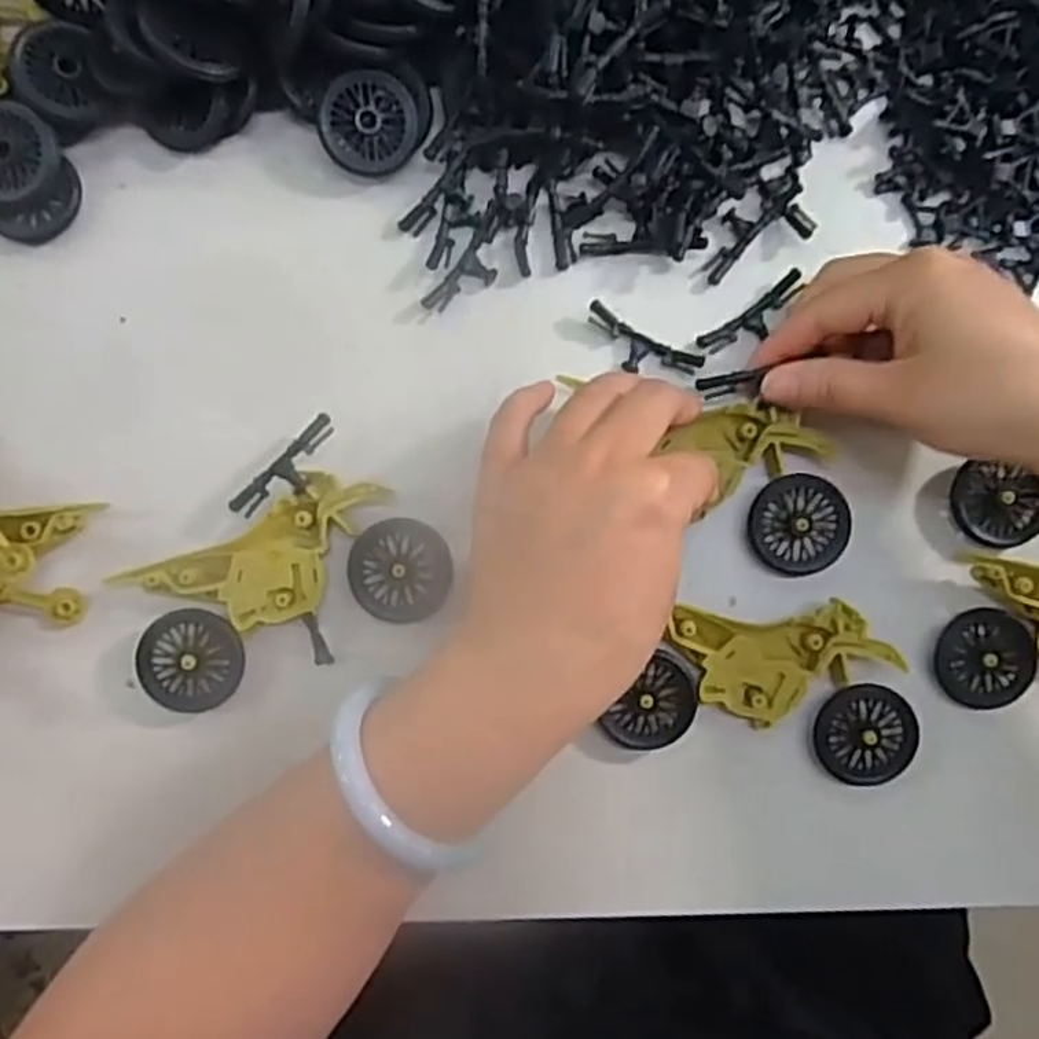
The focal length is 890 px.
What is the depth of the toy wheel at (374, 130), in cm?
33.9
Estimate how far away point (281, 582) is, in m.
0.325
